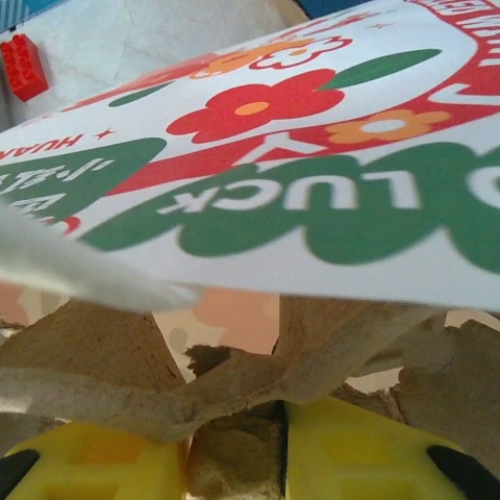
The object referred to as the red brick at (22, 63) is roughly 6.5 centimeters long.
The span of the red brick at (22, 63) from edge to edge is 3.6 centimeters.
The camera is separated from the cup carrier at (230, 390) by 6.9 centimeters.
